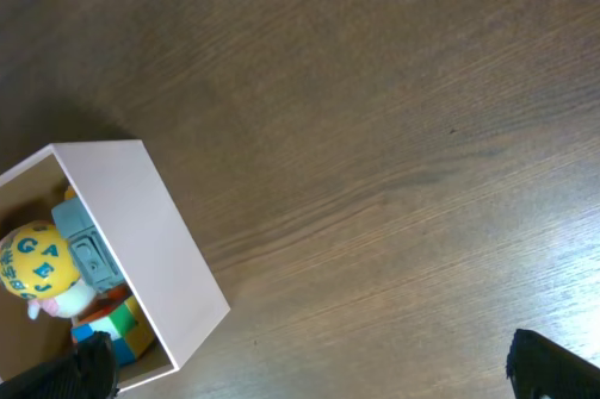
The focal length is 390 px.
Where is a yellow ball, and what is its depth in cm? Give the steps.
Position in the image: (37, 272)
Edge pixels: (19, 229), (48, 297)
Size in pixels = √((48 - 19)² + (297 - 229)²) = 74 px
True size ≈ 6.3 cm
Distance = focal length × true size / size in pixels = 390 × 6.3 / 74 = 33.2 cm
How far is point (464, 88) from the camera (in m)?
0.30
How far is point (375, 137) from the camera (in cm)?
32.4
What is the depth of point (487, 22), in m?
0.29
